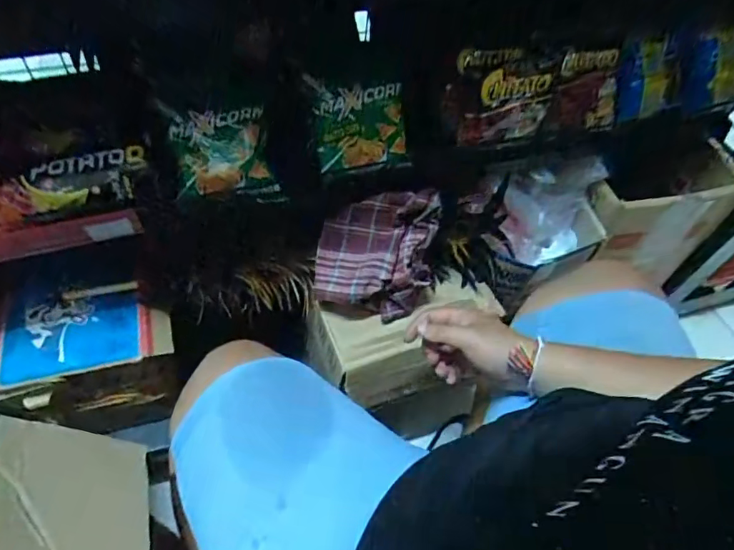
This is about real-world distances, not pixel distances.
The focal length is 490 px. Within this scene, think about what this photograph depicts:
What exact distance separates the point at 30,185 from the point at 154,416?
0.41m

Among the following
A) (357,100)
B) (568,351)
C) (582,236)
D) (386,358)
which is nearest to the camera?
(568,351)

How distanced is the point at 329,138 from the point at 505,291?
0.39 m

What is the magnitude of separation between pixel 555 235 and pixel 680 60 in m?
0.28

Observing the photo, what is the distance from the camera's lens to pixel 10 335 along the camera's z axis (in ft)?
2.05

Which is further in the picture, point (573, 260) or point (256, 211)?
point (573, 260)

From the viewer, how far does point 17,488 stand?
354 millimetres

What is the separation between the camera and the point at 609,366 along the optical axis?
19.54 inches

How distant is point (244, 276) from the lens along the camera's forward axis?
658 mm

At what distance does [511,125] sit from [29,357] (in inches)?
26.78

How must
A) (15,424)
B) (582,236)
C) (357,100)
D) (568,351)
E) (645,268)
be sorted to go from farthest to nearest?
(645,268), (582,236), (357,100), (568,351), (15,424)

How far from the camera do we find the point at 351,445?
52.1 centimetres

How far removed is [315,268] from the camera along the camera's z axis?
0.67 metres

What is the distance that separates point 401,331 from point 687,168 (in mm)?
546

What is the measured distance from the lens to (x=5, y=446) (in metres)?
0.36

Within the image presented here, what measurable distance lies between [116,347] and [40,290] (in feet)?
0.48

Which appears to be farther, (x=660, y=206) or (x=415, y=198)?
(x=660, y=206)

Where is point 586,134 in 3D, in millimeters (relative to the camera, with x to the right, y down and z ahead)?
(302, -194, 703)

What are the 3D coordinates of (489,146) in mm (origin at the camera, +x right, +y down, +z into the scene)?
(157, -166, 647)

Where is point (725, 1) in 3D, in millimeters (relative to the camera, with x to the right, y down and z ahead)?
(478, -366, 692)

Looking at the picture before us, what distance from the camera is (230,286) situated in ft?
2.18

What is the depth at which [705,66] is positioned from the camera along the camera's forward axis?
0.72 metres
